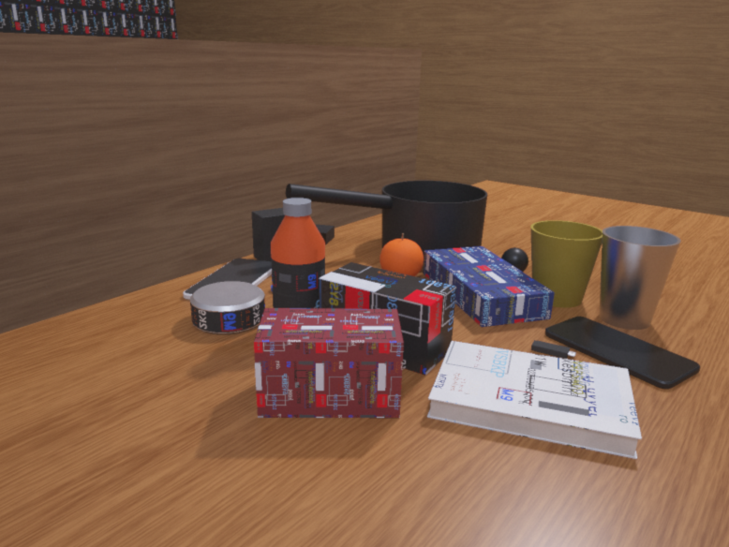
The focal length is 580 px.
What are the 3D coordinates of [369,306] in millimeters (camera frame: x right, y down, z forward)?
(5, 34, 593)

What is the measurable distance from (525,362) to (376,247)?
1.444 feet

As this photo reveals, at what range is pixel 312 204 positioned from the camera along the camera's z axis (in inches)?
53.22

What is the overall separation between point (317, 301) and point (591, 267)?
35.2 centimetres

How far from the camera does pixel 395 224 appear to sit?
0.909m

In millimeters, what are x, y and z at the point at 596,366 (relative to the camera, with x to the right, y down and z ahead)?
(225, 90, 567)

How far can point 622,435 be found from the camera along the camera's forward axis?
18.26 inches

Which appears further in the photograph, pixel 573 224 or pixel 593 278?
pixel 593 278

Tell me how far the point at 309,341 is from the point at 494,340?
26.0cm

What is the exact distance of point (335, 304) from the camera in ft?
2.022

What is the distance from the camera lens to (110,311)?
71.0 cm

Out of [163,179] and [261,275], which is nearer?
[261,275]

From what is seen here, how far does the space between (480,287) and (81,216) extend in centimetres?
63.6

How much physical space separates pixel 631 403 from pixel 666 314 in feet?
0.922

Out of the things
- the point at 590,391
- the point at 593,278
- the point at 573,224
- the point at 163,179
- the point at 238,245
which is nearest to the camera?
the point at 590,391

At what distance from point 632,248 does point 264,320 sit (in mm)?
416

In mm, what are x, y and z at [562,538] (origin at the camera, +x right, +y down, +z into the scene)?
(132, 176, 388)

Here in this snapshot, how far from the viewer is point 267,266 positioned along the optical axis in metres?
0.847

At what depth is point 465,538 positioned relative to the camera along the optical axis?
0.386 m

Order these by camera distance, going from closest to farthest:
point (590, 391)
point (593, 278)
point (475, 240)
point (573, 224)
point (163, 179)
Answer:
point (590, 391)
point (573, 224)
point (593, 278)
point (475, 240)
point (163, 179)

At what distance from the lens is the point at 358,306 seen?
0.601 metres

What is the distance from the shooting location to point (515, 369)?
558 millimetres
